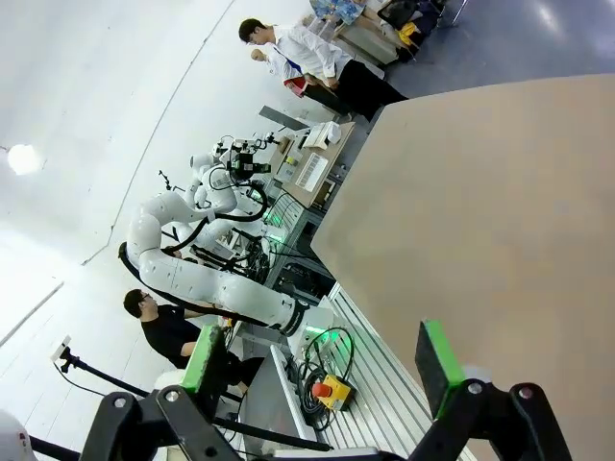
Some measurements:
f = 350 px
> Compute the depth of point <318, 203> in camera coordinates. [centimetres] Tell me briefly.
Measured from the camera, point <318, 203> is 198.4cm away.
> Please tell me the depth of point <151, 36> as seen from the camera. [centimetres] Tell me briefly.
Point <151, 36> sits 307.4cm from the camera.
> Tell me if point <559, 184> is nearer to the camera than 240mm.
no
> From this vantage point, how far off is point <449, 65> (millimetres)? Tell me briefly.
The z-distance from the camera to point <449, 65> is 2753mm.
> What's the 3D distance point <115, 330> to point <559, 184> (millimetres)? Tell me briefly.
From point <115, 330> to point <559, 184> it is 3430mm.
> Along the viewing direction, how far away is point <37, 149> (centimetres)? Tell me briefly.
Looking through the camera, point <37, 149> is about 315.2cm away.
